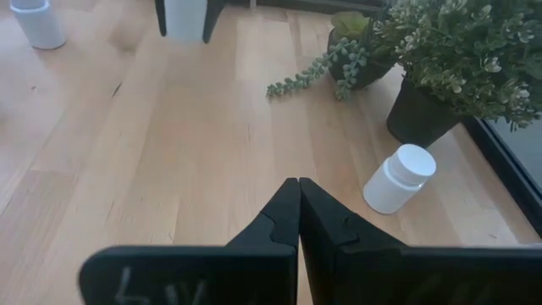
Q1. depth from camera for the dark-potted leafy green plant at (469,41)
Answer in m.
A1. 0.22

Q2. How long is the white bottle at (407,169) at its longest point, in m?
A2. 0.08

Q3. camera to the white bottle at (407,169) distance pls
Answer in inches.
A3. 9

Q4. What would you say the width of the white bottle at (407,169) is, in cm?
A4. 4

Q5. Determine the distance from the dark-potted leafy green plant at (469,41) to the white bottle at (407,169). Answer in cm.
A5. 11

